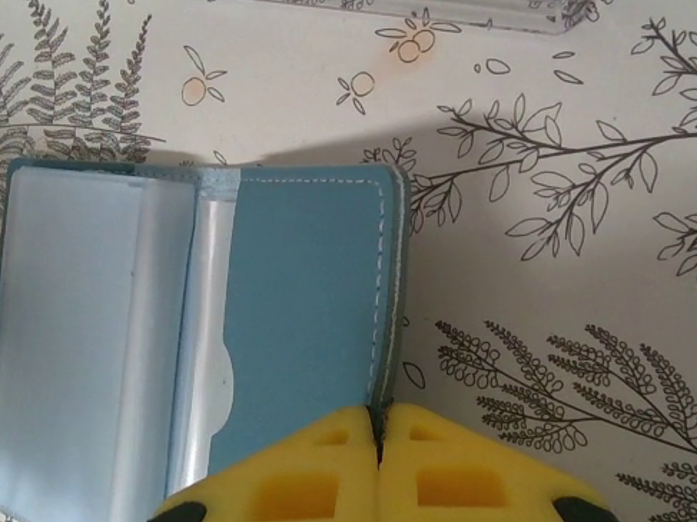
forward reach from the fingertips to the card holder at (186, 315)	0.045 metres
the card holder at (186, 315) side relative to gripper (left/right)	left
